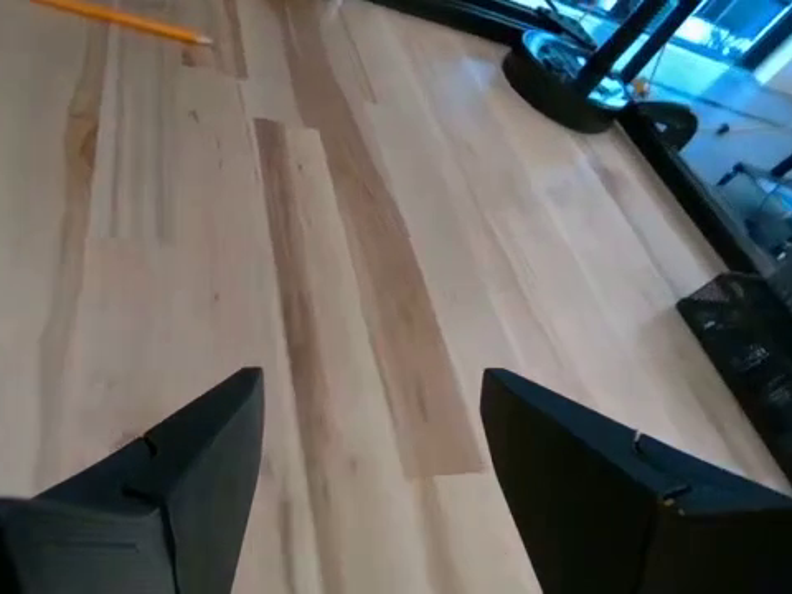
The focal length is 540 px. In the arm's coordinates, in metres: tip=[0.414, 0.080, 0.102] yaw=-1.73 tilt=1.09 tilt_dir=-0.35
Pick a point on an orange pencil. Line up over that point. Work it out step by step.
Orange pencil: at (179, 32)
Where the gripper would land: (255, 541)
Error right in the picture ≈ -0.084 m
Error up in the picture ≈ 0.314 m
Picture right, in the arm's axes = (cos(yaw), sin(yaw)) = (cos(-1.73), sin(-1.73)) = (-0.159, -0.987)
Picture up, in the arm's axes = (-sin(yaw), cos(yaw)) = (0.987, -0.159)
Move = error right × picture right + error up × picture up = -0.084 × (-0.159, -0.987) + 0.314 × (0.987, -0.159) = (0.323, 0.033) m
New position = tip + move = (0.414, 0.080) + (0.323, 0.033) = (0.737, 0.113) m
Distance to move = √(0.323² + 0.033²) = 0.325 m
Lined up before moving (within 0.02 m)? 0.325 ≥ 0.02, so no
